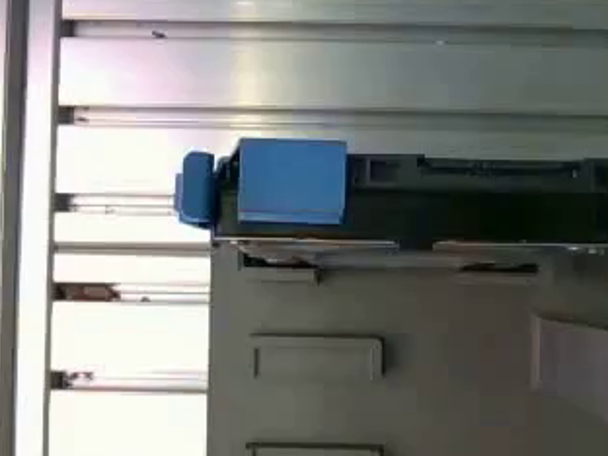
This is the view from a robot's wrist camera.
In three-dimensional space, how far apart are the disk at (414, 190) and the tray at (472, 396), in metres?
They're about 0.167 m apart.
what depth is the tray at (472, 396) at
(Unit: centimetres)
Approximately 32.9 cm.
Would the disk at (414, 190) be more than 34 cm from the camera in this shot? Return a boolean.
False
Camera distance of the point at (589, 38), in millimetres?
Roughly 344 mm from the viewpoint.
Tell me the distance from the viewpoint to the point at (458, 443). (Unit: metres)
About 0.328 m from the camera.
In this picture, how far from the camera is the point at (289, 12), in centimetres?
35.4 cm or so.
